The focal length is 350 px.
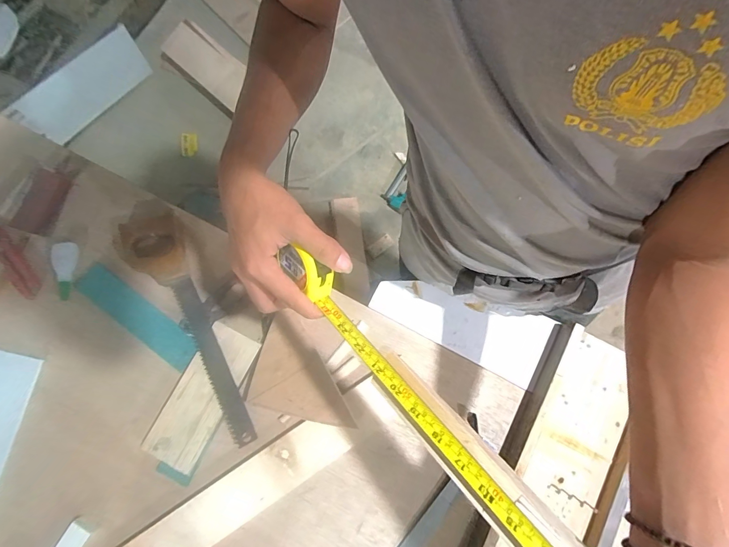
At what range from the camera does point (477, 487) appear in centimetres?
26.9

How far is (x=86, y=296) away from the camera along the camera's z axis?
0.562m

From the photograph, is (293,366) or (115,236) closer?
(293,366)

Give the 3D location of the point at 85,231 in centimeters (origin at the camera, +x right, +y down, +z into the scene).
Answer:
(-47.4, -7.2, 59.7)

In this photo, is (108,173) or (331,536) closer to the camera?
(331,536)

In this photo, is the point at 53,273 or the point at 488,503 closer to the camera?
the point at 488,503

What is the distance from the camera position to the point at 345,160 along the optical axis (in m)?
1.612

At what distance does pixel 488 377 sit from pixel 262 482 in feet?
1.197

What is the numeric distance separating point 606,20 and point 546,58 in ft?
0.096

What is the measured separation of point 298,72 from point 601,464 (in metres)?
0.658

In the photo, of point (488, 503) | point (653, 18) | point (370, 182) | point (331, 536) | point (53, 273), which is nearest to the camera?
point (653, 18)

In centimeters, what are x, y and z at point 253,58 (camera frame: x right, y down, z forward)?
(-11.5, -22.1, 36.3)

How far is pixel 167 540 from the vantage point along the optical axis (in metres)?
0.486

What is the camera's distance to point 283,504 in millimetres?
509

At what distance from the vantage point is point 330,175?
157.2cm

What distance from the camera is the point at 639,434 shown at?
0.269 metres

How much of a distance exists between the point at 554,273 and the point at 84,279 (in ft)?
2.231

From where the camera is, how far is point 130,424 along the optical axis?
53.0 cm

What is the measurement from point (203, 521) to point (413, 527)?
0.964ft

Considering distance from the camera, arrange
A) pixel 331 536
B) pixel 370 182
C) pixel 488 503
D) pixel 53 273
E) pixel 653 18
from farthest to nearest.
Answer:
pixel 370 182
pixel 53 273
pixel 331 536
pixel 488 503
pixel 653 18

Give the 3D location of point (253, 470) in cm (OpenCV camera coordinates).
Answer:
(-15.6, 27.8, 49.8)

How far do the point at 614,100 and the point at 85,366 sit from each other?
0.698 m

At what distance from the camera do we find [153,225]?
0.577 meters
